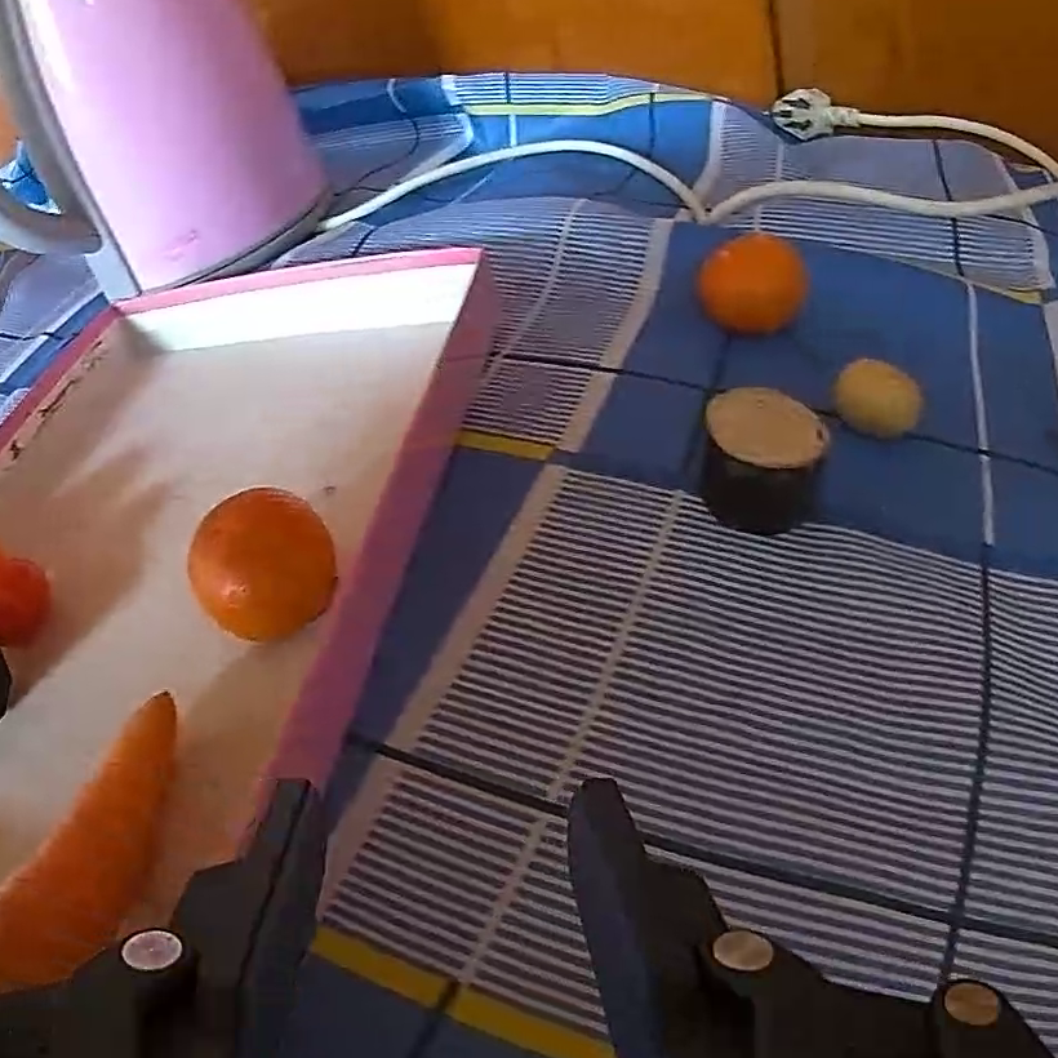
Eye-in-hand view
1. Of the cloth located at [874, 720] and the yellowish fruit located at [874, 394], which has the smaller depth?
the cloth
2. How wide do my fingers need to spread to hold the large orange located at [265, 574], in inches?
roughly 1.5 inches
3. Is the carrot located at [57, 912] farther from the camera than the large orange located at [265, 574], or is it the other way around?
the large orange
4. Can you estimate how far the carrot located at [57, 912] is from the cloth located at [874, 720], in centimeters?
roughly 18.4 centimeters
